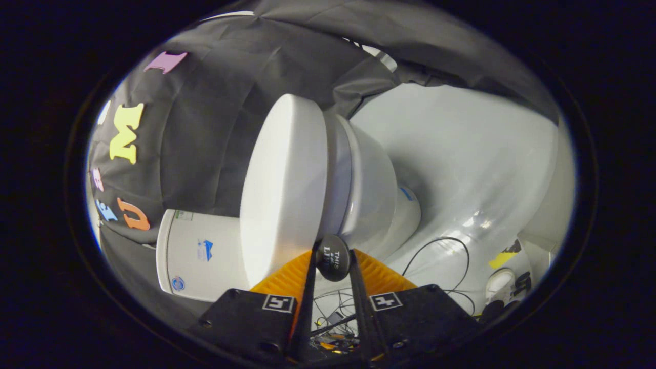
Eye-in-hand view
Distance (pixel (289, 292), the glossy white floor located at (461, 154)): 524 mm
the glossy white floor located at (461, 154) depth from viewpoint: 361 mm
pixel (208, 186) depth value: 814 mm
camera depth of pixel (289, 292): 76 mm
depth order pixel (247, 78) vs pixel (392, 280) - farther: Pixel (247, 78)
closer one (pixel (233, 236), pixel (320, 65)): Pixel (233, 236)
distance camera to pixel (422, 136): 501 mm
